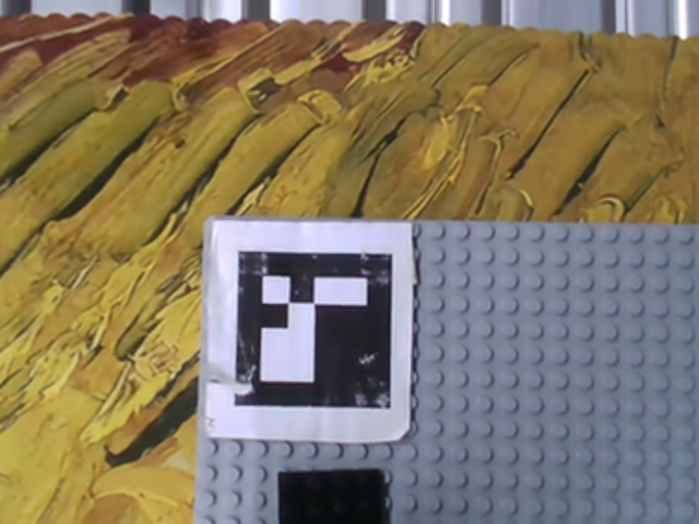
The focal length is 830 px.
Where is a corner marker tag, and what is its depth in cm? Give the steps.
Location: (307, 280)
Edge pixels: (306, 439), (309, 221)
Apparent size = √((309 - 306)² + (439 - 221)²) = 218 px
Real size ≈ 7.0 cm
Depth = focal length × real size / apparent size = 830 × 7.0 / 218 = 26.7 cm
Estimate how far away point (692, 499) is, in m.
0.27
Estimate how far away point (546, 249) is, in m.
0.27
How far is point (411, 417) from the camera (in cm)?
26.7
